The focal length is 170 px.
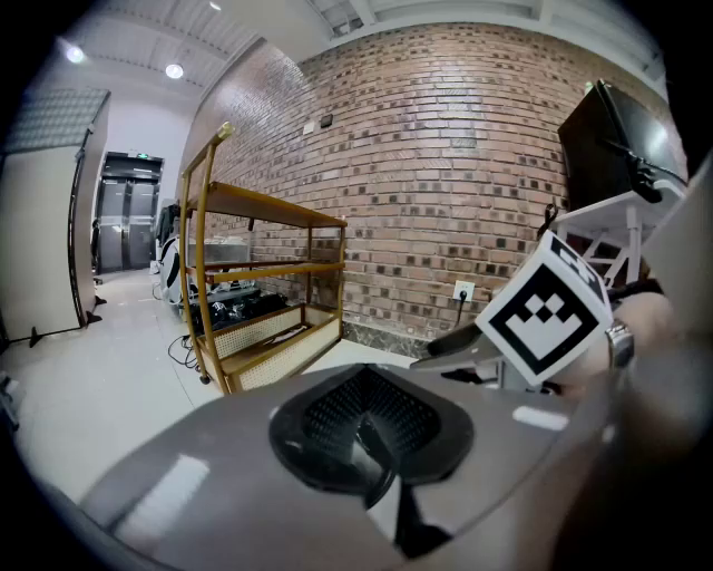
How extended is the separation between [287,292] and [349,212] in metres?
0.717

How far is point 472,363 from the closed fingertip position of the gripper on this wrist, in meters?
0.092

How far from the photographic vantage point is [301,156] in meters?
0.975

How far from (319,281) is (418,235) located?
635mm

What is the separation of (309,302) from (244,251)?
0.726 m

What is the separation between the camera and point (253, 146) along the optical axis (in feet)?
3.917

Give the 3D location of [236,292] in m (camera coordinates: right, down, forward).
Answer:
(-0.959, 0.076, 1.133)

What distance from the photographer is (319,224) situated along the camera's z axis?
819mm

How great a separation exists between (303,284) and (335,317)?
1.230 ft

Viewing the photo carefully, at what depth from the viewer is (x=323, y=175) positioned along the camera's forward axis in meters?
0.922

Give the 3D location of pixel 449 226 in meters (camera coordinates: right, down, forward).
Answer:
(0.404, -0.255, 0.695)

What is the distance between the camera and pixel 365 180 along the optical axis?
2.695 feet

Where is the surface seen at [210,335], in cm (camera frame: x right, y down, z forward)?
(-37.5, 13.0, 32.7)

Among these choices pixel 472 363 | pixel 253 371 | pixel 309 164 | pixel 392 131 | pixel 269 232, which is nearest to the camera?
pixel 472 363

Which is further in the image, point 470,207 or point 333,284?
point 333,284

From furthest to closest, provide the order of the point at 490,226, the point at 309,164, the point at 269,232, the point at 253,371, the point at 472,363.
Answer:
1. the point at 269,232
2. the point at 309,164
3. the point at 490,226
4. the point at 253,371
5. the point at 472,363

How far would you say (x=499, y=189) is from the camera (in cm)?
56.6

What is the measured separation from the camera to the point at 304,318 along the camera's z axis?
104.3 cm

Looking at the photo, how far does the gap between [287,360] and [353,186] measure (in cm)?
90.3

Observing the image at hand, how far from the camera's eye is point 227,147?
4.665 feet

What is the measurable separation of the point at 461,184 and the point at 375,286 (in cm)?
64.9

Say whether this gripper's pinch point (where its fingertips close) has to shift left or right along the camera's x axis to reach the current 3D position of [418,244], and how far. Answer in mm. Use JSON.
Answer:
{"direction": "right", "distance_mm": 265}

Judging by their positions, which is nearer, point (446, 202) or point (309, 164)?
point (446, 202)

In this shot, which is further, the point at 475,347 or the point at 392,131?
the point at 392,131

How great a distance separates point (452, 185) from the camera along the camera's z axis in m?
0.655

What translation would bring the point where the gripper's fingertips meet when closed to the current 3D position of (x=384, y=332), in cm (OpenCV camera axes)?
(12.2, 21.5, 77.0)

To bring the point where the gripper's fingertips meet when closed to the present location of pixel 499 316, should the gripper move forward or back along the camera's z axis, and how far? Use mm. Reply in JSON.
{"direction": "back", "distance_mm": 22}
